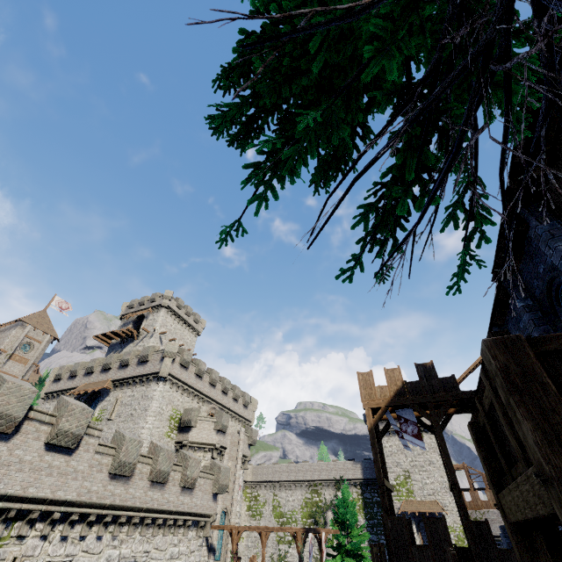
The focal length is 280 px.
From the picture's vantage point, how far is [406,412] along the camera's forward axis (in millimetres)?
18547

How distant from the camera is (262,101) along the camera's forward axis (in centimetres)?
301

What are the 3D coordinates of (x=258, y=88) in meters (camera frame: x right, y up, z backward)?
(-0.24, 2.04, -2.97)

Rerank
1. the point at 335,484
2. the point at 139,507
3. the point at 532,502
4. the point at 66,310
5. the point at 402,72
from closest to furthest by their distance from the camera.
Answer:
the point at 532,502 < the point at 402,72 < the point at 139,507 < the point at 335,484 < the point at 66,310

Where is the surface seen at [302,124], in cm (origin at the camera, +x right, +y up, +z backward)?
(16, 115, -206)

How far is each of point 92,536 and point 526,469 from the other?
66.1 feet

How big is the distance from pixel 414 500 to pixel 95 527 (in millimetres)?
42755

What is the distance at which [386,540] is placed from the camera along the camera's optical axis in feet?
47.5

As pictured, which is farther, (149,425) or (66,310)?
(66,310)

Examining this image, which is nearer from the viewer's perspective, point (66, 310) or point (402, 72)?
point (402, 72)

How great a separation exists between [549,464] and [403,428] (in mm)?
18445

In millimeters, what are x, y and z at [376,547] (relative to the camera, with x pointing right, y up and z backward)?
(3997, -11181, -11789)

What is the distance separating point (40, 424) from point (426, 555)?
1942 centimetres

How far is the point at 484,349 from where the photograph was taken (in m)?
2.90

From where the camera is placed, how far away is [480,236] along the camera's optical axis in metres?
2.90

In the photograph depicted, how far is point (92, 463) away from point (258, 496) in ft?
155

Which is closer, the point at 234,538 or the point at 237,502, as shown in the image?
the point at 234,538

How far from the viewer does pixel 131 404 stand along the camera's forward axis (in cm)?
3008

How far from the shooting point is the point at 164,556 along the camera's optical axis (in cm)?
1775

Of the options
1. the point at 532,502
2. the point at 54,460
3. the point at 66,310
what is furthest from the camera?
the point at 66,310

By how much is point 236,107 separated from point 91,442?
1857 cm

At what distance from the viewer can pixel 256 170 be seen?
86.9 inches

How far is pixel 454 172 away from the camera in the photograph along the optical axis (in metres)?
4.01
